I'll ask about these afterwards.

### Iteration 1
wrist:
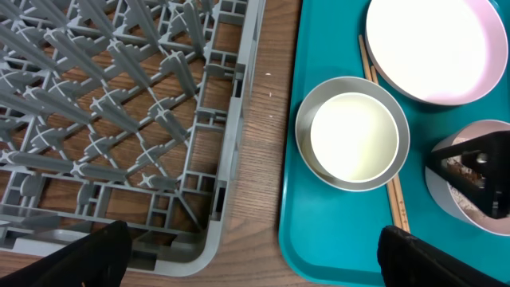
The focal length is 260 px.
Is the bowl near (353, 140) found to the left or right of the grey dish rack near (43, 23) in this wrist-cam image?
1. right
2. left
1

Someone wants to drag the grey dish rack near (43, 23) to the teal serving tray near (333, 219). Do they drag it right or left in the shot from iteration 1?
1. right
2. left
1


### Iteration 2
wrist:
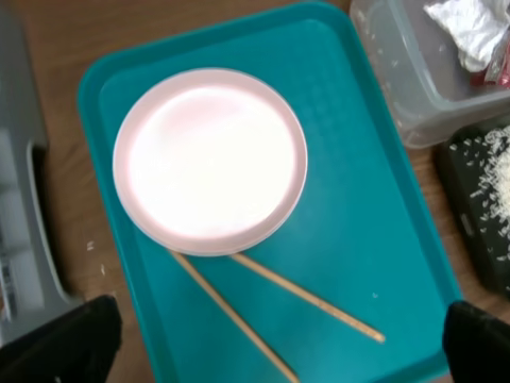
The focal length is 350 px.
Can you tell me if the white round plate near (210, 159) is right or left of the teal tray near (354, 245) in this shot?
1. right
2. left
2

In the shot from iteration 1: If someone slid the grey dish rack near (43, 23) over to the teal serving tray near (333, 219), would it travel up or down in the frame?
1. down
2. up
1


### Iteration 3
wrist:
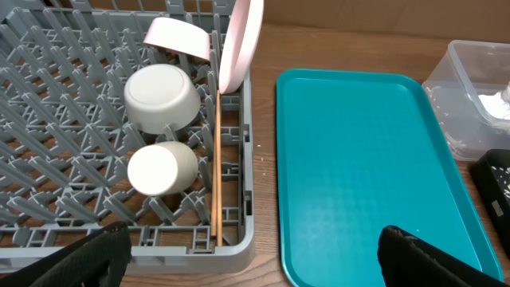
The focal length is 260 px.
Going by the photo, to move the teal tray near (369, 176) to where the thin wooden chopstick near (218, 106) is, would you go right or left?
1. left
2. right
1

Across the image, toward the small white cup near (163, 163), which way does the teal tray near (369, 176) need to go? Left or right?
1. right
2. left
2

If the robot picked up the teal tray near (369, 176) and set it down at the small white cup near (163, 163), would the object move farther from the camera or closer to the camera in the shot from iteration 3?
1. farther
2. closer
2

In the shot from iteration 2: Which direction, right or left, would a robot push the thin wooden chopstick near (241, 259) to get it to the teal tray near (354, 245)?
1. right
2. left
1

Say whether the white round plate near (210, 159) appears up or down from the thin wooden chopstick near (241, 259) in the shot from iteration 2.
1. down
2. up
2

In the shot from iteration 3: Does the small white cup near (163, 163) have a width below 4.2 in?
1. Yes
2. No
1

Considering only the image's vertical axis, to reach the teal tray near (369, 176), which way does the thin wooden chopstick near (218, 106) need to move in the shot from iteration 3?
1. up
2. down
2

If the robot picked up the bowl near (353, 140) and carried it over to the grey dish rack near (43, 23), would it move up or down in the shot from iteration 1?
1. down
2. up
2

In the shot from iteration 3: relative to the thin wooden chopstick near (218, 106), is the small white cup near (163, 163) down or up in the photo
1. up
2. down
2

